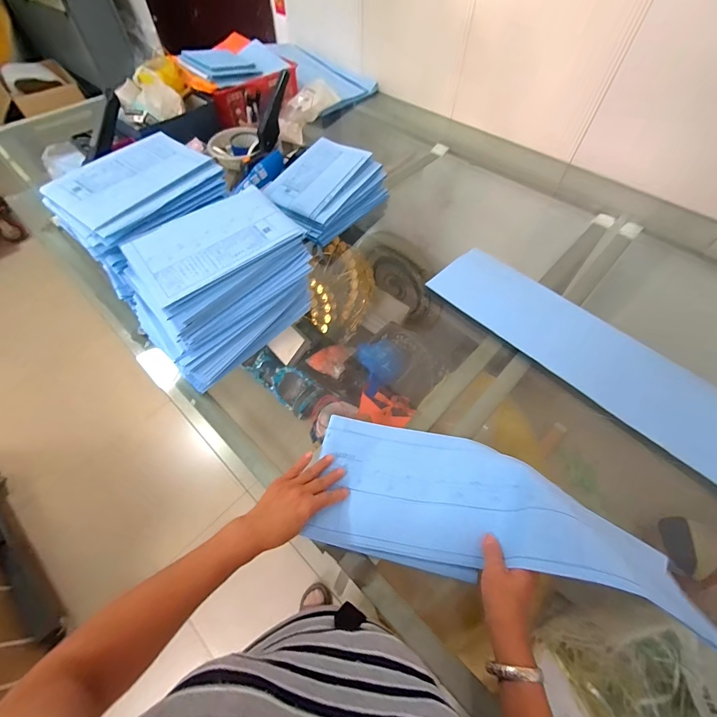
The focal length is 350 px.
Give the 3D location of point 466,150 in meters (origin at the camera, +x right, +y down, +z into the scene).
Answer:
(0.446, -0.858, 1.429)

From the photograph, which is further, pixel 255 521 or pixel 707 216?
pixel 707 216

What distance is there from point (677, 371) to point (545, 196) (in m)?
0.864

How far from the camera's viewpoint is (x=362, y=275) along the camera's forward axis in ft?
5.541

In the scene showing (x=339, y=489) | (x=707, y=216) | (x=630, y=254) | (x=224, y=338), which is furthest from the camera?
(x=630, y=254)

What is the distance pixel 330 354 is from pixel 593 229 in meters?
1.101

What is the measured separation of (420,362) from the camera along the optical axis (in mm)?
1510

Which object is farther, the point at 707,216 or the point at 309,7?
the point at 309,7

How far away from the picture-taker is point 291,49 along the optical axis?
1415 mm

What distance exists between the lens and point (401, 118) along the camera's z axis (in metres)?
1.481

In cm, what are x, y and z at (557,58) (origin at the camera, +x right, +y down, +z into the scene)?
(62.7, -94.6, 109.3)

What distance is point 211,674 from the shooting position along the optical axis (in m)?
0.278

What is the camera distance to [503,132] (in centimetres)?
130.7

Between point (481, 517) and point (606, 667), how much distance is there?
614 millimetres

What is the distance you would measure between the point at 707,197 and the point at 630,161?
0.809ft

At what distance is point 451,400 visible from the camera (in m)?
0.718

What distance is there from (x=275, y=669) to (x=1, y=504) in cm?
181.6

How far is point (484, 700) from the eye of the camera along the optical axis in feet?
1.648

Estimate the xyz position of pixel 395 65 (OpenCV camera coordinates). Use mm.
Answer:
(149, -1192, 1411)

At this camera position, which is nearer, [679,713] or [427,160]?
[679,713]

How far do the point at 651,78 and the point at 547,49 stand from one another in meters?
0.317

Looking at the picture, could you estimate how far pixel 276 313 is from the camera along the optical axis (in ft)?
2.434

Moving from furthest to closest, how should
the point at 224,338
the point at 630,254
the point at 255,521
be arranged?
the point at 630,254
the point at 224,338
the point at 255,521
